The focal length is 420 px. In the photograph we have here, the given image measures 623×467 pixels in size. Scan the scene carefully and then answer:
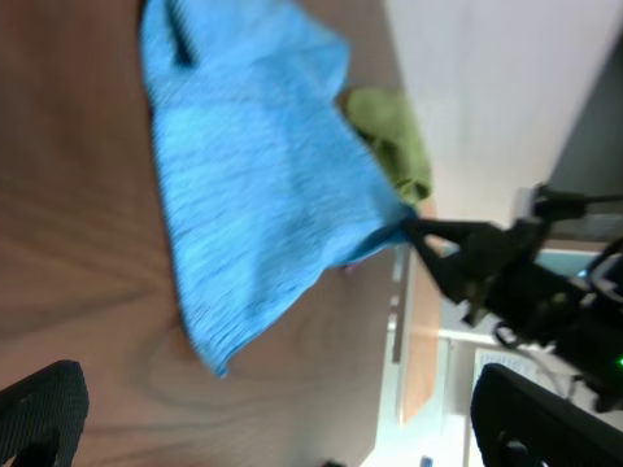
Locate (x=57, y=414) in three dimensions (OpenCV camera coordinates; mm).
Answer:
(-51, 37, 80)

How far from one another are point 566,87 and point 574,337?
2.390 feet

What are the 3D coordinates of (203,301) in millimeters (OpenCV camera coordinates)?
(-71, 45, 271)

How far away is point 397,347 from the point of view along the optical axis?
1.184 m

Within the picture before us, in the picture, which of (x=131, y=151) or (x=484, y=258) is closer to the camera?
(x=131, y=151)

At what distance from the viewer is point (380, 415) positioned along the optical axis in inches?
40.64

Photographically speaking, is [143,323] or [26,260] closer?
[26,260]

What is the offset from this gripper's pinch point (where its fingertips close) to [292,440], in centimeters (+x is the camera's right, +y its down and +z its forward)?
(-1.2, 19.6, 37.2)

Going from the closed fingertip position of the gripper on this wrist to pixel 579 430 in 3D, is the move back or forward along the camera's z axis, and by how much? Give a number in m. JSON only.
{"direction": "back", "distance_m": 0.027}

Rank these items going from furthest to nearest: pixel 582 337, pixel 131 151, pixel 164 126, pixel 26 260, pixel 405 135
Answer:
pixel 405 135
pixel 582 337
pixel 164 126
pixel 131 151
pixel 26 260

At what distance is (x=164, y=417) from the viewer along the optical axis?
0.813 ft

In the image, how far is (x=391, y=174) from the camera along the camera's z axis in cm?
58.0

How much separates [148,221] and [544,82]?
0.873m

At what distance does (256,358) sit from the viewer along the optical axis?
364mm

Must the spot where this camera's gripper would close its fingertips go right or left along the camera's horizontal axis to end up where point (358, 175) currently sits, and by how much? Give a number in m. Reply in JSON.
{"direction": "right", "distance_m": 0.053}

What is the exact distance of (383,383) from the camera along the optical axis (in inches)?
40.97

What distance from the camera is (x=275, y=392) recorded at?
0.411m

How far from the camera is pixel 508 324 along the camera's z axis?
1.113 ft

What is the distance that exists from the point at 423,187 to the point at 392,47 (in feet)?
1.215

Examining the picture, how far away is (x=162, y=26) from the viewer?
0.220m

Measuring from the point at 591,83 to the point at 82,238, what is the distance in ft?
3.141

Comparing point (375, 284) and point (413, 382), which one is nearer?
point (375, 284)

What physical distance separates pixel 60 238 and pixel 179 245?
81 mm

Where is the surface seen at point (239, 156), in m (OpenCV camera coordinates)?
(-0.053, -0.057, 0.306)

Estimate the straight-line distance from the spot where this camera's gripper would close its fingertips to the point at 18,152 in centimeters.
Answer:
13.4

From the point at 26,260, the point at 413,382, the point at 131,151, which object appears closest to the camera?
the point at 26,260

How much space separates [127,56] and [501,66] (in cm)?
80.6
